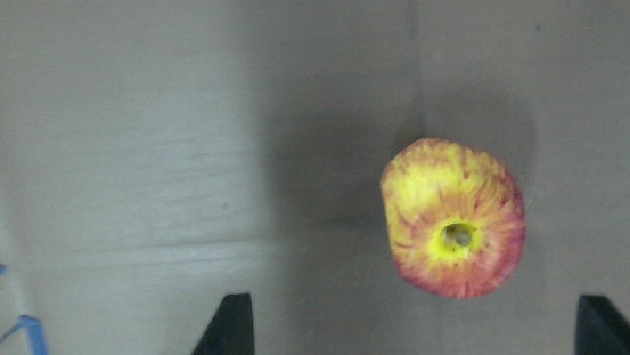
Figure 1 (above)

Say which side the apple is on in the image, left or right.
right
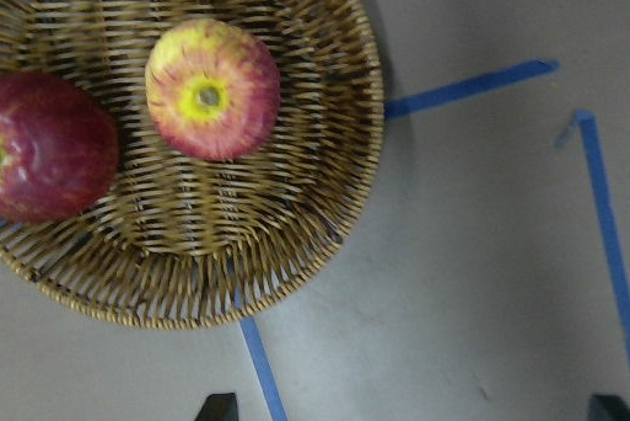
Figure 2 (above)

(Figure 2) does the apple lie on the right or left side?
left
